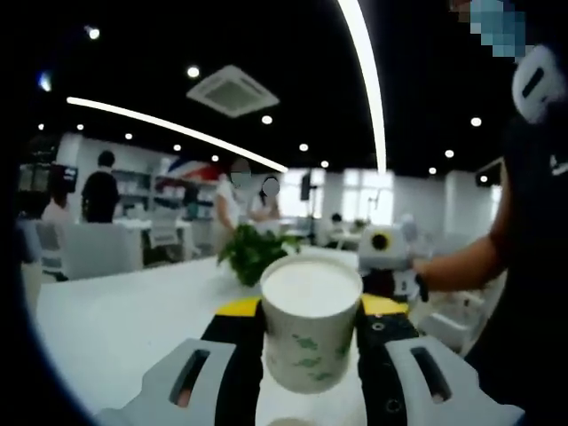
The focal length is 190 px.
Depth-wise, point (460, 246) or point (185, 160): which comes first?
[a] point (185, 160)
[b] point (460, 246)
=> [b] point (460, 246)
Is point (311, 363) less than 0.16 m away from where the picture was taken?
[a] No
[b] Yes
=> [b] Yes
Tell me the distance between the camera and point (166, 318).
[a] 0.45 m
[b] 0.79 m
=> [a] 0.45 m
Out of point (169, 337) and point (351, 190), which is closer in?
[a] point (351, 190)
[b] point (169, 337)
=> [b] point (169, 337)
Distance of point (460, 246) relative to point (292, 169)?
[a] 3.40 m
[b] 1.08 m
[c] 6.03 m
[d] 1.92 m
=> [c] 6.03 m
Estimate depth: point (292, 169).
[a] 12.49 m
[b] 6.44 m
=> [b] 6.44 m
Point (169, 337) is how far from point (311, 363)?
[a] 1.09 m
[b] 0.56 m
=> [b] 0.56 m
